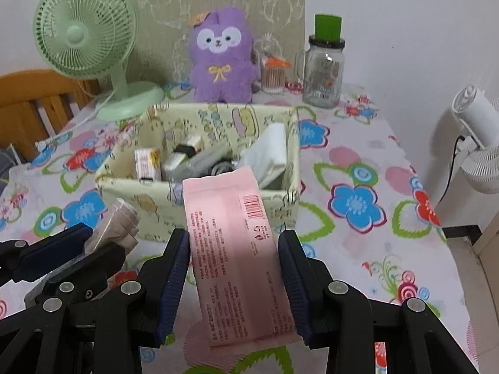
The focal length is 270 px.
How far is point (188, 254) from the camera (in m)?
0.113
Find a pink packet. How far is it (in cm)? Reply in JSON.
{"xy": [246, 311], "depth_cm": 10.0}
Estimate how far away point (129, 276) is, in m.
0.258
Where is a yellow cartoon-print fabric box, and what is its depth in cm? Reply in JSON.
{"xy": [164, 125], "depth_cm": 35.6}
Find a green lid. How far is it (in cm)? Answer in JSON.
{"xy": [328, 26], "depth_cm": 41.0}
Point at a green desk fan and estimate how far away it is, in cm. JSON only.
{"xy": [85, 22], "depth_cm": 35.0}
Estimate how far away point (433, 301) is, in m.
0.199
